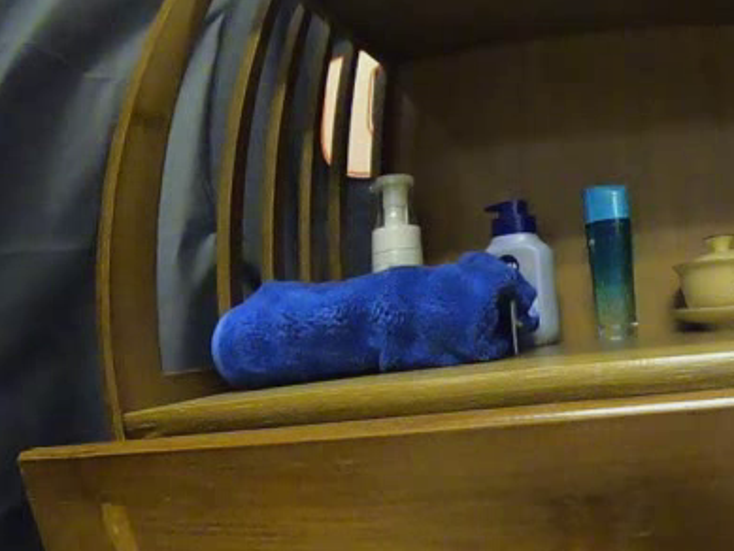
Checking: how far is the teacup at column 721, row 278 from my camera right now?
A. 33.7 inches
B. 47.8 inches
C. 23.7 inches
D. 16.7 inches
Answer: D
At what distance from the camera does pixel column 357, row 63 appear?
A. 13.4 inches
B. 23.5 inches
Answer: B
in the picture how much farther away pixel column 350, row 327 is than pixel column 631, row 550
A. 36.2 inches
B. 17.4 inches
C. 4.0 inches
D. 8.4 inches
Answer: D
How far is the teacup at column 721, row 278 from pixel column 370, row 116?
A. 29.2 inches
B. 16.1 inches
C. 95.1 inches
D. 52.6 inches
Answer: B
